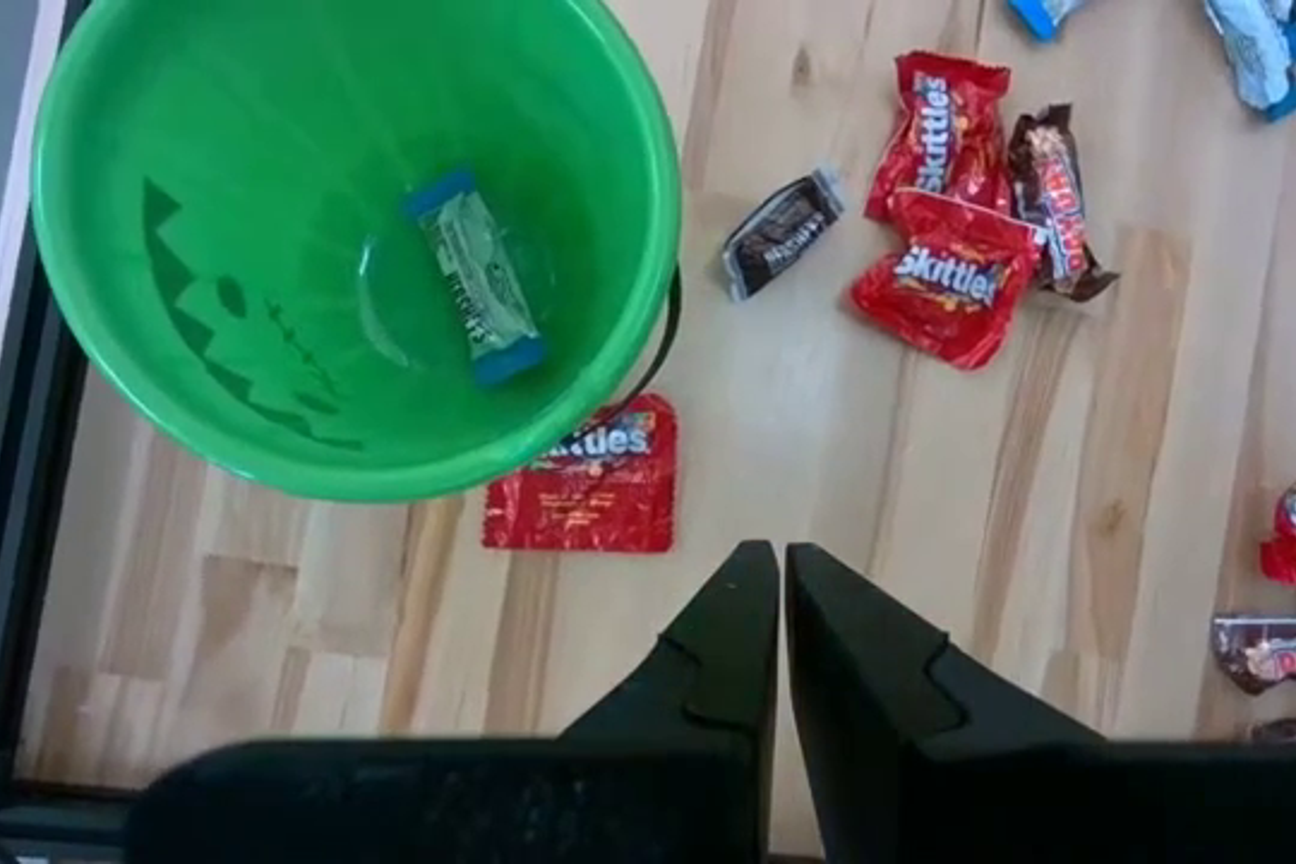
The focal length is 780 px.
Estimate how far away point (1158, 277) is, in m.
0.39
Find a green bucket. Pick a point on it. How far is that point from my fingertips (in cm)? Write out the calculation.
Where the fingertips would meet: pixel (784, 575), depth ≈ 11.0 cm
Green bucket: pixel (250, 121), depth ≈ 25.6 cm
Ahead = object depth - fingertip depth = 25.6 - 11.0 = 14.6 cm
Right of the fingertips ≈ -16.3 cm
Down from the fingertips ≈ -12.5 cm
Straight-line distance = √(ahead² + right² + down²) = √(14.6² + (-16.3)² + (-12.5)²) = 25.2 cm
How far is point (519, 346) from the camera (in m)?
0.32
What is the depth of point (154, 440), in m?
0.33
